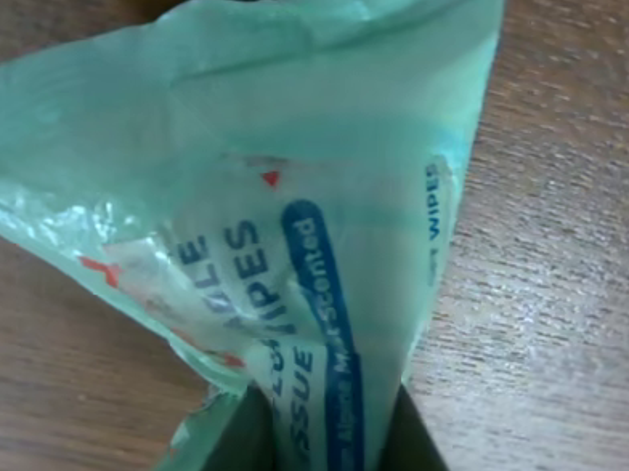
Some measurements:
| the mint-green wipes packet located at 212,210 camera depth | 3.5 in |
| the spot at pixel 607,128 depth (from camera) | 3.5 in |
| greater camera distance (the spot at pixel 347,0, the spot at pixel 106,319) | The spot at pixel 106,319 |
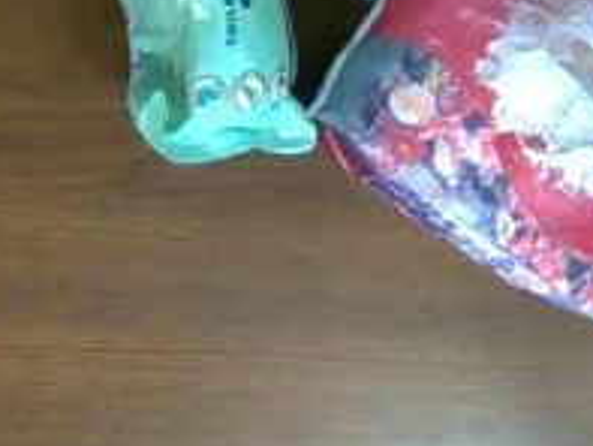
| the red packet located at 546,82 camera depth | 13.0 in |
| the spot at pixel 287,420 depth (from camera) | 15.6 in |
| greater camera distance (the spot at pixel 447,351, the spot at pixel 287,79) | The spot at pixel 447,351 |
